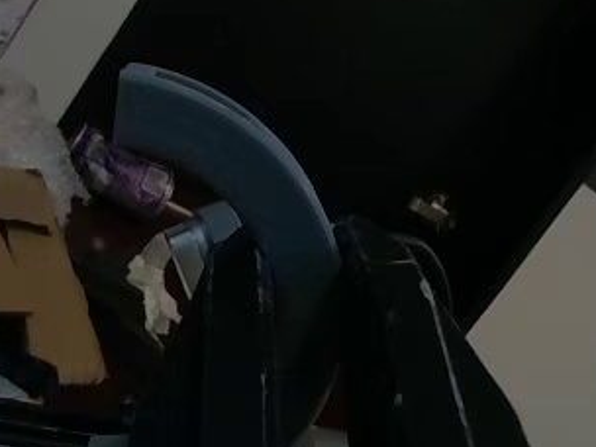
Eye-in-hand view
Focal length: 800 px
What is the depth value of the spot at pixel (x=414, y=320)?
0.085 metres
What is the direct line distance between the spot at pixel (x=426, y=324) and the spot at pixel (x=251, y=202)?
0.026 metres
Judging from the image, how far is the spot at pixel (x=344, y=259) from the spot at pixel (x=414, y=320)?
0.017 metres
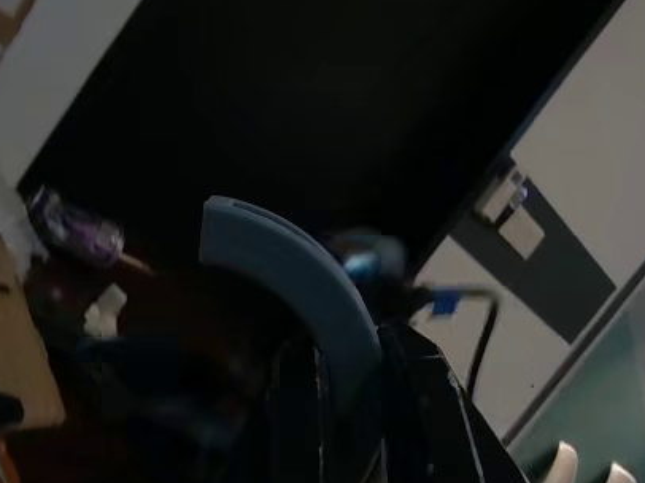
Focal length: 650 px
What is the depth value of the spot at pixel (x=345, y=320)?
0.097 metres
What is the direct line distance between the spot at pixel (x=431, y=347) and the spot at pixel (x=226, y=234)?
0.035 metres
Judging from the image, how far is the spot at pixel (x=345, y=320) from the spot at pixel (x=302, y=258)?
0.011 metres
